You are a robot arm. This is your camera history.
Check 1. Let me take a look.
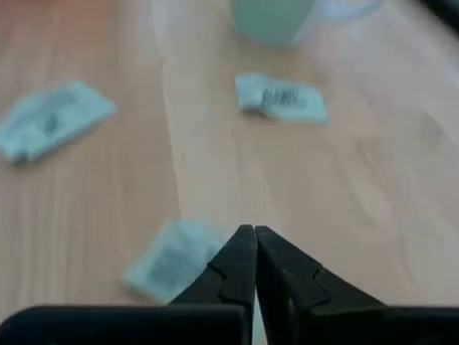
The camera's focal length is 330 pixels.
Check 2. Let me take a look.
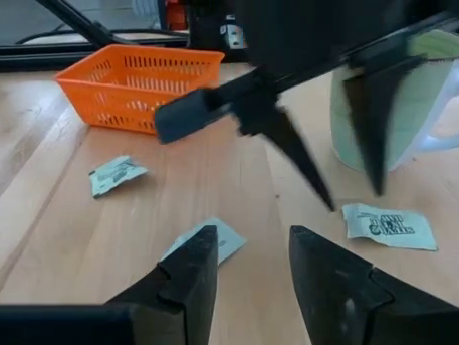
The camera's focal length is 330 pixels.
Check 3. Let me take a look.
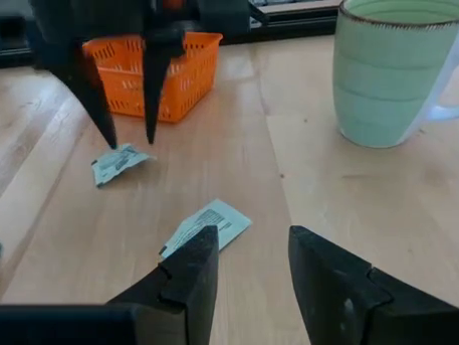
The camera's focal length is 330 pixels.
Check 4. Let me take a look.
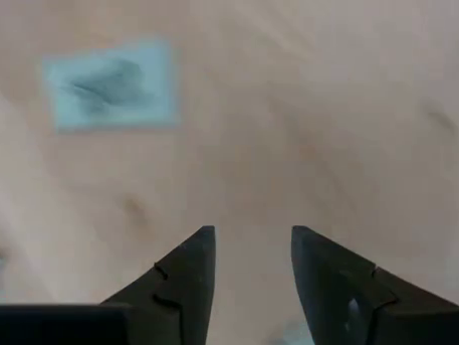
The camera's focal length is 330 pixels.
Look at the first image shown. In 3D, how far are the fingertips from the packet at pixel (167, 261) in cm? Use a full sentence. The straight-line distance between the gripper tips and the packet at pixel (167, 261) is 4.2 centimeters.
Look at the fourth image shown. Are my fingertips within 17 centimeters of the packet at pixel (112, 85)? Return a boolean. true
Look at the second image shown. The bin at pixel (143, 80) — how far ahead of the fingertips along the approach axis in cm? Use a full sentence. The along-axis distance from the fingertips to the bin at pixel (143, 80) works out to 34.4 centimeters.
